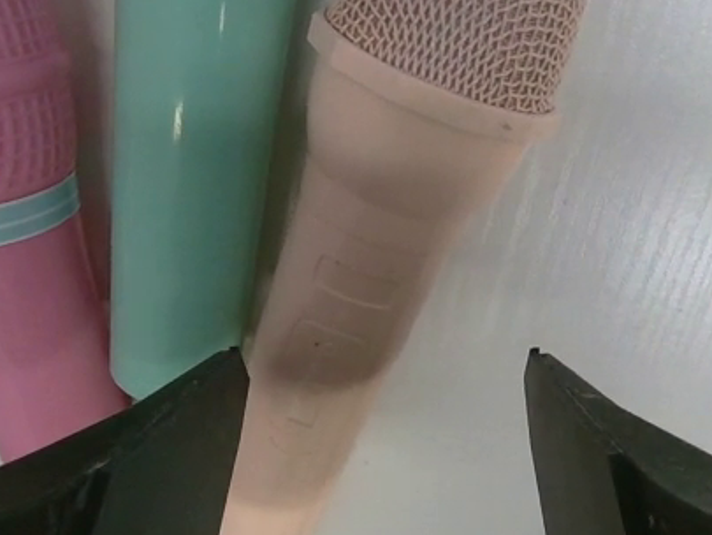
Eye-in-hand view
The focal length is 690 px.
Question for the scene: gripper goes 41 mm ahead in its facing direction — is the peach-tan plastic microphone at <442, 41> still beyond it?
no
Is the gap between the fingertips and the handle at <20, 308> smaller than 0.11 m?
yes
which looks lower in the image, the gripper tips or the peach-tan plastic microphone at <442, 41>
the gripper tips
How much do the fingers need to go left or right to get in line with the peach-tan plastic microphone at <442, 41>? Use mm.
11 right
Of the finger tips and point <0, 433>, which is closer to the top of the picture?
the finger tips
